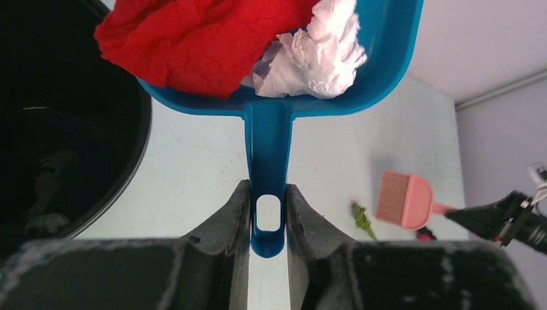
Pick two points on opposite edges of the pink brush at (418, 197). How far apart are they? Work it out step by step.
Actual size ≈ 11.3 cm
Endpoints: (412, 229), (422, 177)
Size in pixels = √((422 - 412)² + (229 - 177)²) = 53 px
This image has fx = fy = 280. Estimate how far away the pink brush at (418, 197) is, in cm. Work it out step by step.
Depth = focal length × actual size / size in pixels = 280 × 11.3 / 53 = 59.7 cm
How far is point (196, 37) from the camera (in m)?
0.10
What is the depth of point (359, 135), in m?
0.70
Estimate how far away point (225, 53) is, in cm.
10.9
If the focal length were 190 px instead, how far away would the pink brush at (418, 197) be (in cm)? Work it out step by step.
Depth = focal length × actual size / size in pixels = 190 × 11.3 / 53 = 40.5 cm
